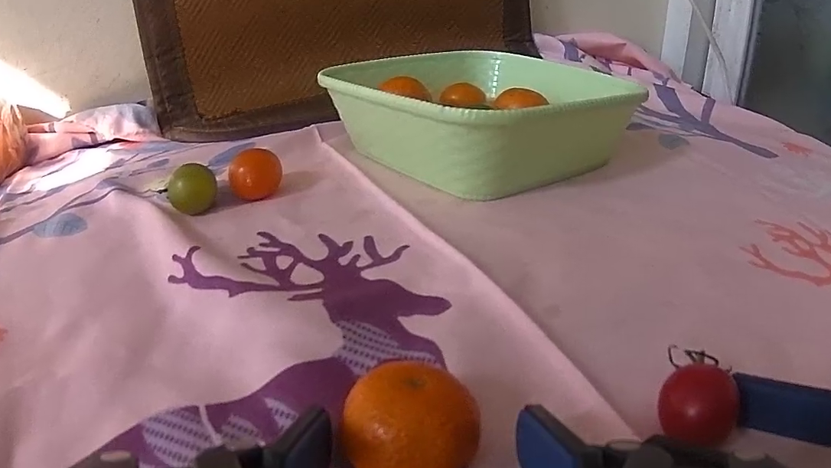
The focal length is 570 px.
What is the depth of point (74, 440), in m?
0.153
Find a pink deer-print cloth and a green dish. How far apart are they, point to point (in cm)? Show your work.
Pink deer-print cloth: at (611, 250), depth ~ 26.2 cm
Green dish: at (496, 143), depth ~ 27.0 cm
Offset across the image ~ 7.5 cm
Depth offset = 27.0 - 26.2 = 0.8 cm
Straight-line distance = sqrt(offset across the image**2 + depth offset**2) = sqrt(7.5**2 + 0.8**2) = 7.5 cm
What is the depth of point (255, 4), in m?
0.439
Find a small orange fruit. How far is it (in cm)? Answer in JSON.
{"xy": [255, 174], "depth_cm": 28.9}
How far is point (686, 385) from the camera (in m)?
0.160
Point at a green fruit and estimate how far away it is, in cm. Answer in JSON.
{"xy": [191, 188], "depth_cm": 27.5}
